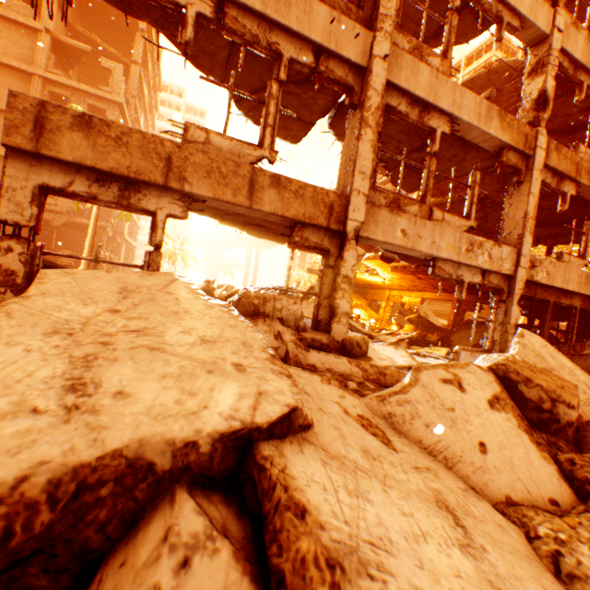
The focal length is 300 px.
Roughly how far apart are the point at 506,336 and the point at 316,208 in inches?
232

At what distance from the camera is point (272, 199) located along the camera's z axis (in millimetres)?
4844

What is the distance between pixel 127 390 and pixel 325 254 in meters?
4.21

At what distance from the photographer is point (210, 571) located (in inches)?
53.7

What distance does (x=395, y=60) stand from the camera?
18.4ft

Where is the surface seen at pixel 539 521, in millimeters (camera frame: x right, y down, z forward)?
(2257, 2087, 2721)

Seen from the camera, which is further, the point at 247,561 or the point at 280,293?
the point at 280,293

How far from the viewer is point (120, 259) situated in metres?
32.5

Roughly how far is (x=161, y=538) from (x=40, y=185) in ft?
14.3

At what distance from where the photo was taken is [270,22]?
4.72 metres

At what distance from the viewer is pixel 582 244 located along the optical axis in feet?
28.9

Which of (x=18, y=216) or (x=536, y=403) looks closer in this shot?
(x=18, y=216)

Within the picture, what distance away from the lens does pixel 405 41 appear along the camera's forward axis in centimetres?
580

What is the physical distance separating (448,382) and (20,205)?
19.7 ft

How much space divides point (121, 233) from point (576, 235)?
36881 millimetres

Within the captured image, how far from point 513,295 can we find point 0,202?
9.81 metres

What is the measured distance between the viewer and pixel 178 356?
2.25 meters

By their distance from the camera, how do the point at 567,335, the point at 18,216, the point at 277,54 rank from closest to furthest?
1. the point at 18,216
2. the point at 277,54
3. the point at 567,335

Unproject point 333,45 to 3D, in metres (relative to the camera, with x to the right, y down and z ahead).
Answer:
(0.66, -4.31, 5.10)

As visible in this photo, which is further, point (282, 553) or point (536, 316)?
point (536, 316)

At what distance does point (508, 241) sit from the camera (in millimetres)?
7562

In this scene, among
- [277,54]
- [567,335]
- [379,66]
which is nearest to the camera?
[277,54]

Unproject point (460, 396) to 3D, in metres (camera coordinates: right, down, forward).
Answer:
(2.18, 1.34, 3.88)
